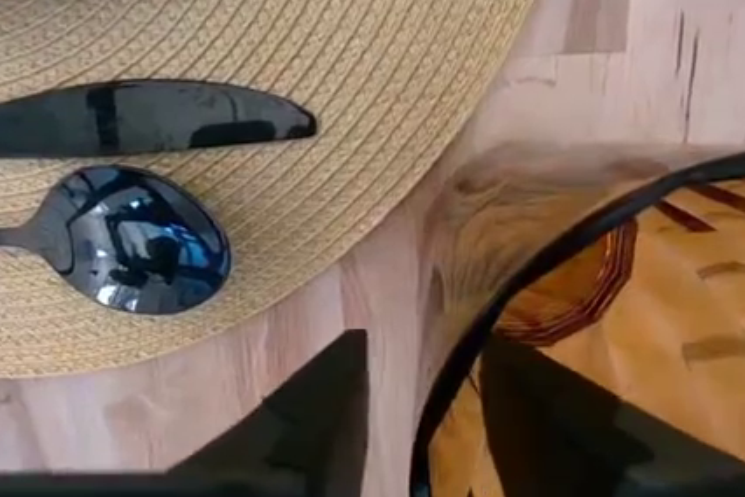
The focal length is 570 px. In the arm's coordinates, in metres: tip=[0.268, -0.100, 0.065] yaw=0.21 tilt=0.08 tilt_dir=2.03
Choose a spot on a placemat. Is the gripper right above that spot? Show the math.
Placemat: pixel (340, 214)
Where the gripper would land: (407, 261)
Gap right in the image ≈ -0.021 m
Gap up in the image ≈ 0.016 m
Image right, in the arm's axes = (cos(yaw), sin(yaw)) = (cos(0.21), sin(0.21)) = (0.978, 0.208)
Image up, in the arm's axes = (-sin(yaw), cos(yaw)) = (-0.208, 0.978)
Move = gap right × image right + gap up × image up = -0.021 × (0.978, 0.208) + 0.016 × (-0.208, 0.978) = (-0.024, 0.011) m
Target = tip + move = (0.268, -0.100) + (-0.024, 0.011) = (0.244, -0.089) m
Distance to move = √((-0.024)² + 0.011²) = 0.026 m
Lined up (within 0.02 m)? 0.026 ≥ 0.02, so no
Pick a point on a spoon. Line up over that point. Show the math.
Spoon: pixel (139, 240)
Where the gripper would land: (407, 261)
Gap right in the image ≈ -0.075 m
Gap up in the image ≈ 0.012 m
Image right, in the arm's axes = (cos(yaw), sin(yaw)) = (cos(0.21), sin(0.21)) = (0.978, 0.208)
Image up, in the arm's axes = (-sin(yaw), cos(yaw)) = (-0.208, 0.978)
Move = gap right × image right + gap up × image up = -0.075 × (0.978, 0.208) + 0.012 × (-0.208, 0.978) = (-0.076, -0.004) m
Target = tip + move = (0.268, -0.100) + (-0.076, -0.004) = (0.192, -0.104) m
Distance to move = √((-0.076)² + (-0.004)²) = 0.076 m
Already lined up (within 0.02 m)? 0.076 ≥ 0.02, so no
